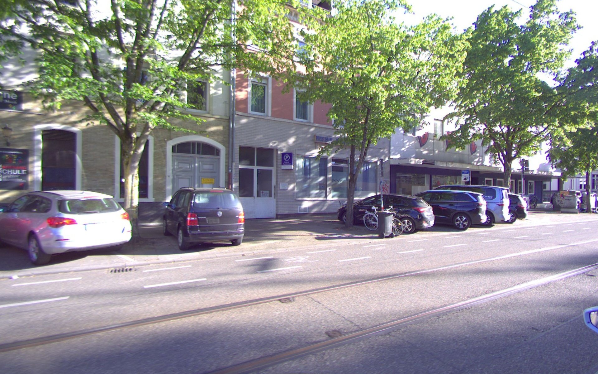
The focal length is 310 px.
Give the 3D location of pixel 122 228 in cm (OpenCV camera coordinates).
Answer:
(-424, 91, 728)

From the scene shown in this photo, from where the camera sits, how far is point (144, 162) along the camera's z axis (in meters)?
13.1

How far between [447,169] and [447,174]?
6.26 ft

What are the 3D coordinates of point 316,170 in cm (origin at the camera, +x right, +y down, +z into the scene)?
(90, -102, 1756)

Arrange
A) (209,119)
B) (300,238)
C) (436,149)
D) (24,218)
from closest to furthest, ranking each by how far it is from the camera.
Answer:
(24,218) → (300,238) → (209,119) → (436,149)

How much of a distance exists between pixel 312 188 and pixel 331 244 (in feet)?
26.7

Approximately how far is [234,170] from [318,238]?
252 inches

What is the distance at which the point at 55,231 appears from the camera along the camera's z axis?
20.4ft

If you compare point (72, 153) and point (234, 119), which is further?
point (234, 119)

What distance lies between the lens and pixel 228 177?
1464cm

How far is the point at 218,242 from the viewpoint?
30.3 feet

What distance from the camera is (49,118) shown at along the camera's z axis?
37.1ft

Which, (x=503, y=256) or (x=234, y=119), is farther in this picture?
(x=234, y=119)

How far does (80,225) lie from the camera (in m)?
6.53

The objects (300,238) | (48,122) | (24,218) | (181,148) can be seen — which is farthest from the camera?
(181,148)

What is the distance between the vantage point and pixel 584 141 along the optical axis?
22.7 metres

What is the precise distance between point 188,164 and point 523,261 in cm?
1266

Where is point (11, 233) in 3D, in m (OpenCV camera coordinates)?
(-6.80, 1.00, 7.20)

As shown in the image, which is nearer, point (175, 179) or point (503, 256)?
point (503, 256)

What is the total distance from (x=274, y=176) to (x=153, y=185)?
583 centimetres

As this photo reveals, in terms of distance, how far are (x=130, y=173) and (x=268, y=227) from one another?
5730 mm

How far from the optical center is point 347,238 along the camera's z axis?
1053 centimetres

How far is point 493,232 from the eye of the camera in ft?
39.3
